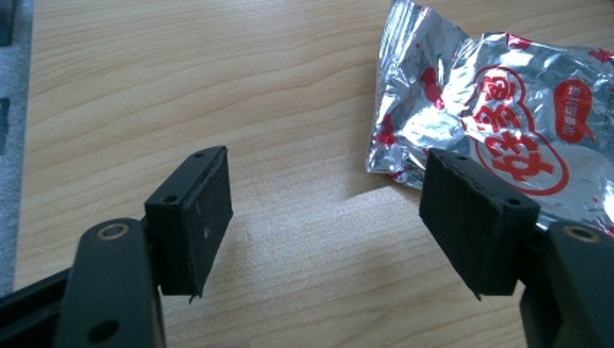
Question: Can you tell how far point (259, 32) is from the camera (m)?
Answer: Around 0.177 meters.

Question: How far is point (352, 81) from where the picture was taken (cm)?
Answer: It's about 16.5 centimeters away.

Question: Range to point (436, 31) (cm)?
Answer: It's 15.6 centimeters away.

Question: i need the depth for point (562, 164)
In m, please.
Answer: That's 0.145 meters.

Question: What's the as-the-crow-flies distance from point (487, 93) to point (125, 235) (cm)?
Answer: Roughly 16.9 centimeters.

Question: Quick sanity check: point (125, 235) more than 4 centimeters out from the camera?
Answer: yes

